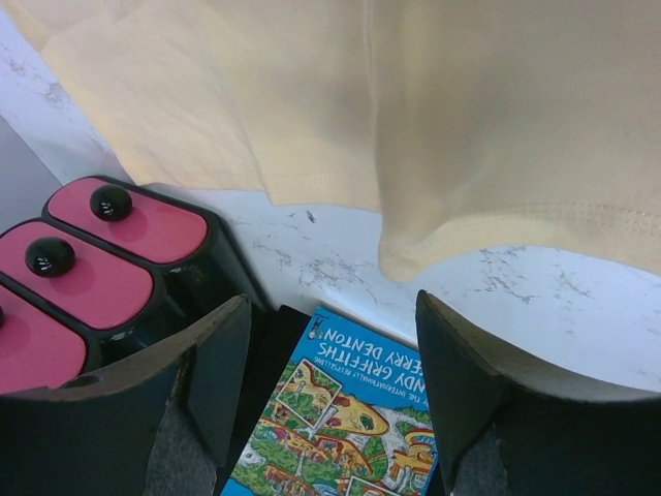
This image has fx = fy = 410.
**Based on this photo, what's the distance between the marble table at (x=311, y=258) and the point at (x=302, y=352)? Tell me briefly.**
I'd say 8.3 cm.

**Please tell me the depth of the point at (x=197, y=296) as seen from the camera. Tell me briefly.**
That's 31.3 cm.

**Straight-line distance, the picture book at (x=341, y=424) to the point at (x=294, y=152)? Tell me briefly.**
The distance is about 20.6 cm.

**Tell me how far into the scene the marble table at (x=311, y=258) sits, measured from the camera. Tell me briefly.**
29.7 cm, roughly.

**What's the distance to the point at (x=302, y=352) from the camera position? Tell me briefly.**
Roughly 32.7 cm.

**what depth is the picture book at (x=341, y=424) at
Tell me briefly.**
I'd say 30.4 cm.

